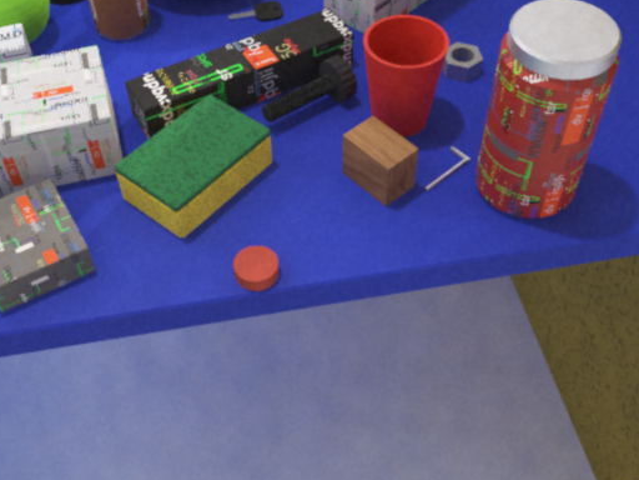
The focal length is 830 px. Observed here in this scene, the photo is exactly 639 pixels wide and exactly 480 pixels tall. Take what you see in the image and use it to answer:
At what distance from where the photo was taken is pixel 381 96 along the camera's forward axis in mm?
665

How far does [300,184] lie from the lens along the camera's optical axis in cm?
66.5

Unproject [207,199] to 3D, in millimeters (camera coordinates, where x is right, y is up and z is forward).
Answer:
(-85, 31, 628)

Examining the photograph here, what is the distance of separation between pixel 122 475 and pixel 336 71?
0.835 m

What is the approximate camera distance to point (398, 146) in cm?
63.1

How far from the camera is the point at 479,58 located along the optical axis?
73.5cm

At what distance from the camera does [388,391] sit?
1370 millimetres

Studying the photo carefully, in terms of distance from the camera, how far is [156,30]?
793mm

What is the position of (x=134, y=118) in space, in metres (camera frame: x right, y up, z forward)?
(-0.162, 0.106, 0.715)

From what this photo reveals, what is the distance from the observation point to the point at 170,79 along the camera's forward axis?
689 mm

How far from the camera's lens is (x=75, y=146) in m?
0.639

